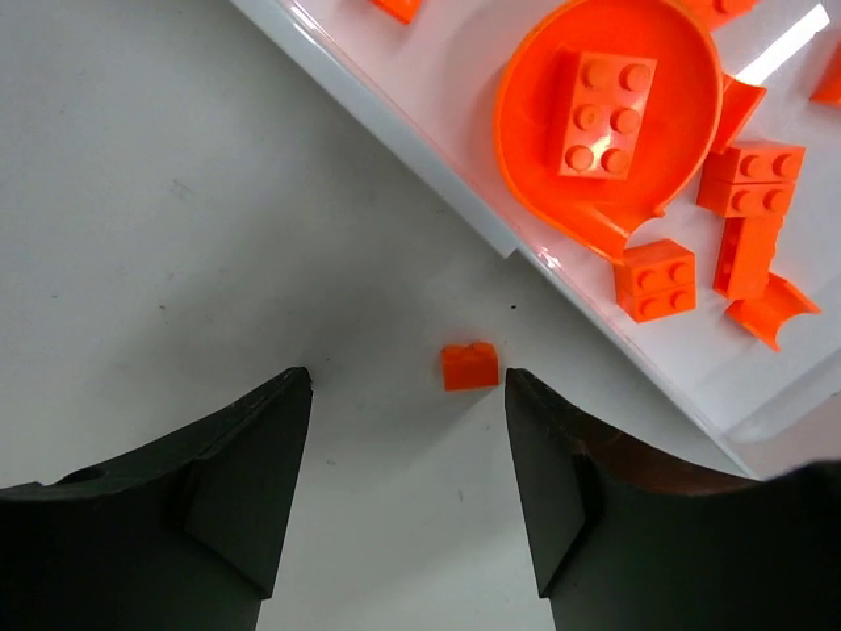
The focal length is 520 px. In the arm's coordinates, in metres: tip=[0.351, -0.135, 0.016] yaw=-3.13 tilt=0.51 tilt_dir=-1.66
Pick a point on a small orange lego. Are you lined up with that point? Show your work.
Small orange lego: at (468, 367)
Spot straight below the gripper: (403, 372)
Offset right in the image ~ 0.018 m
Offset up in the image ~ 0.004 m
Image right, in the arm's axes = (cos(yaw), sin(yaw)) = (cos(-3.13), sin(-3.13)) = (-1.000, -0.012)
Image up, in the arm's axes = (-sin(yaw), cos(yaw)) = (0.012, -1.000)
Move = offset right * image right + offset up * image up = 0.018 * (-1.000, -0.012) + 0.004 * (0.012, -1.000) = (-0.018, -0.004) m
Goal = tip + move = (0.351, -0.135) + (-0.018, -0.004) = (0.333, -0.139) m
Length of the move = sqrt((-0.018)**2 + (-0.004)**2) = 0.018 m
Lined up (within 0.02 m)? 0.018 < 0.02, so yes
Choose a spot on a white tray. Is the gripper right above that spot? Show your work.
White tray: at (418, 82)
Spot straight below the gripper: (403, 372)
Offset right in the image ~ 0.005 m
Offset up in the image ~ 0.078 m
Image right, in the arm's axes = (cos(yaw), sin(yaw)) = (cos(-3.13), sin(-3.13)) = (-1.000, -0.012)
Image up, in the arm's axes = (-sin(yaw), cos(yaw)) = (0.012, -1.000)
Move = offset right * image right + offset up * image up = 0.005 * (-1.000, -0.012) + 0.078 * (0.012, -1.000) = (-0.004, -0.078) m
Goal = tip + move = (0.351, -0.135) + (-0.004, -0.078) = (0.347, -0.213) m
Length of the move = sqrt((-0.004)**2 + (-0.078)**2) = 0.078 m
Lined up (within 0.02 m)? 0.078 >= 0.02, so no
